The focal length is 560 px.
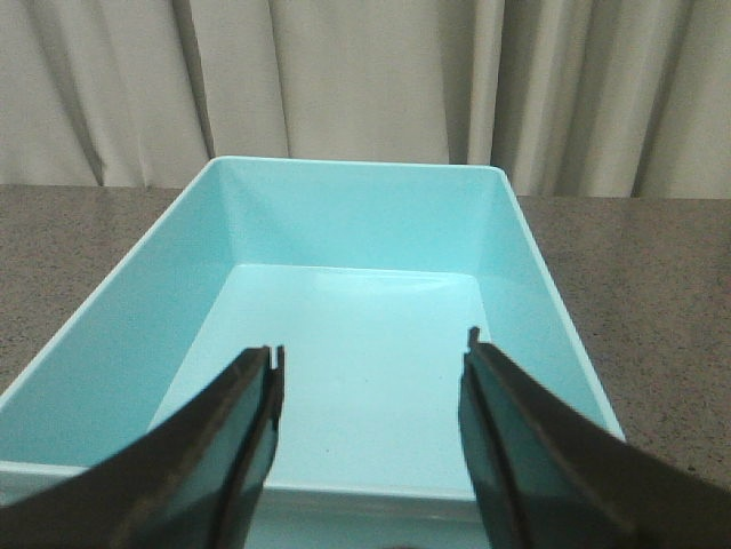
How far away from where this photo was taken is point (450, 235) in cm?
48.1

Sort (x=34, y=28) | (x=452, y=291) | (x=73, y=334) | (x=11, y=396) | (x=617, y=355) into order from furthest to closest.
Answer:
(x=34, y=28) → (x=452, y=291) → (x=617, y=355) → (x=73, y=334) → (x=11, y=396)

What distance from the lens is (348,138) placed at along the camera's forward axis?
2.116 feet

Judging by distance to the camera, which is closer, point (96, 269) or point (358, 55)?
point (96, 269)

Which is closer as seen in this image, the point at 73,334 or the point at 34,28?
the point at 73,334

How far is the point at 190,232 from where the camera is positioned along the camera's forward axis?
0.404 meters

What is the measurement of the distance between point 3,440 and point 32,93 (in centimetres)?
51.6

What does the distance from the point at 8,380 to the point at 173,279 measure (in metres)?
0.128

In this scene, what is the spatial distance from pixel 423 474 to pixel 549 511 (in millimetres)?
255

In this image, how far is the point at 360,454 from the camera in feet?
1.063

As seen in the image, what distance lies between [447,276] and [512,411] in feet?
1.349

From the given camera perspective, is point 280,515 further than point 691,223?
No

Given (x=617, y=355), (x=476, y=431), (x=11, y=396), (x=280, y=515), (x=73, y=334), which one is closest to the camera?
(x=476, y=431)

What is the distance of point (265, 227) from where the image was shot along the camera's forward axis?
0.489m

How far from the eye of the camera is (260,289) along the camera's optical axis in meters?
0.472

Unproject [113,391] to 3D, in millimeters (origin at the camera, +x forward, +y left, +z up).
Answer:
(298, 133, -75)

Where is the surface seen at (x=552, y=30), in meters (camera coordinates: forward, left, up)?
(0.596, -0.196, 0.231)

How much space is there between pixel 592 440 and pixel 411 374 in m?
0.313

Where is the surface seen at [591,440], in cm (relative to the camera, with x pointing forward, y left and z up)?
(7.7, -3.1, -2.6)

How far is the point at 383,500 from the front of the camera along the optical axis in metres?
0.188

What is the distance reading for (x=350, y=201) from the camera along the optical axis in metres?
0.472

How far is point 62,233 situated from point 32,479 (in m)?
0.424

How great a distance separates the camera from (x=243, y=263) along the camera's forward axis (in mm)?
507
